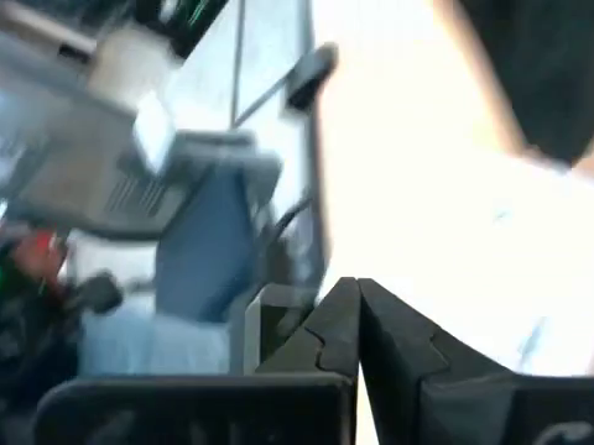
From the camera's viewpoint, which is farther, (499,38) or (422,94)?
(422,94)

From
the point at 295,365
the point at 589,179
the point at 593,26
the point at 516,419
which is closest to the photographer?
the point at 516,419

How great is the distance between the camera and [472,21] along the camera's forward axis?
103 mm

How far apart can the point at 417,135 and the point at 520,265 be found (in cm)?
8.4

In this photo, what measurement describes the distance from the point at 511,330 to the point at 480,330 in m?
0.013

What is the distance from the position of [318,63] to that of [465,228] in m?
0.171

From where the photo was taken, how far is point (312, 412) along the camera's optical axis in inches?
1.40

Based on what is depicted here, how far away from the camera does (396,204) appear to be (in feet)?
0.653

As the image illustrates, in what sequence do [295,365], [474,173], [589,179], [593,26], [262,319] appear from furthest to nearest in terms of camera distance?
[262,319] → [474,173] → [589,179] → [593,26] → [295,365]

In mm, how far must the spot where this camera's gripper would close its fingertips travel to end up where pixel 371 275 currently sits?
96

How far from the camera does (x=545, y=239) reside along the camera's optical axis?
13.9 centimetres

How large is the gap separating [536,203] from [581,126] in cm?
4.6

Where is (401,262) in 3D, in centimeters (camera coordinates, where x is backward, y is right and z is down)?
(-18.9, 5.0, 1.9)

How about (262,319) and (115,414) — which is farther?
(262,319)

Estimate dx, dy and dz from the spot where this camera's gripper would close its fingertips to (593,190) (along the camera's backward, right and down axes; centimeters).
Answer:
(-2.3, 8.5, -3.0)

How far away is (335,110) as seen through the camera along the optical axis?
25.8 cm

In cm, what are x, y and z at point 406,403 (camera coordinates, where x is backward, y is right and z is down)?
(-6.4, 1.8, 2.9)

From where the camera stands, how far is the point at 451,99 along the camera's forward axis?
0.188 metres

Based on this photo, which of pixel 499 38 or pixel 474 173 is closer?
pixel 499 38

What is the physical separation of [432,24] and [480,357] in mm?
199

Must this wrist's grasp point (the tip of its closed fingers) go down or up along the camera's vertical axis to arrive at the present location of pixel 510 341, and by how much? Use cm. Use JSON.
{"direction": "down", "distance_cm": 2.3}

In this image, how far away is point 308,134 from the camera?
278 millimetres

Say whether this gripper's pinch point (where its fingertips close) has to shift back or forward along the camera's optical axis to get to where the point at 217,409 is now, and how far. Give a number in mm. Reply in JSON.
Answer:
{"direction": "back", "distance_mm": 72}

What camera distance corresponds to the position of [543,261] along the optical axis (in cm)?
13.7

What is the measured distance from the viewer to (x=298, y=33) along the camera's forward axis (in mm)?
322

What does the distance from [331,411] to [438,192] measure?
0.530 feet

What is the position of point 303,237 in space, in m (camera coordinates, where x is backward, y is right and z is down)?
(-0.249, 0.004, 0.010)
